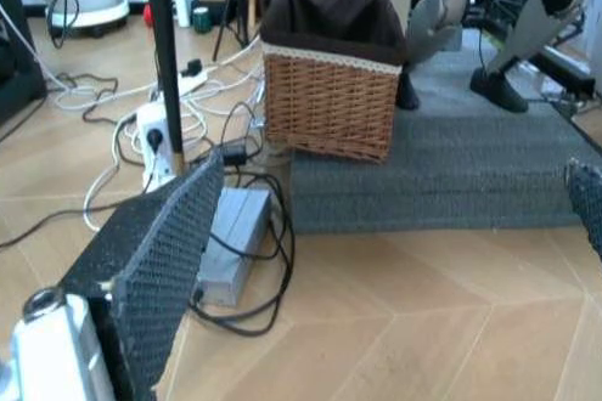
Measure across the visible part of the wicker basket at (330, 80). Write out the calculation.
Physical size ≈ 28.7 cm
Edge pixels: (266, 83), (398, 77)
Size in the image = √((398 - 266)² + (83 - 77)²) = 132 px
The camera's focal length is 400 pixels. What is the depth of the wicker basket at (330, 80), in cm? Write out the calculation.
Depth = focal length × physical size / size in the image = 400 × 28.7 / 132 = 87.0 cm
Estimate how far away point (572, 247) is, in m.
0.91
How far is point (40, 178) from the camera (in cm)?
108.1
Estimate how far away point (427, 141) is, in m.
1.02
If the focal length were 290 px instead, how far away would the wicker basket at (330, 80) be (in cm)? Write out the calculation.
Depth = focal length × physical size / size in the image = 290 × 28.7 / 132 = 63.1 cm
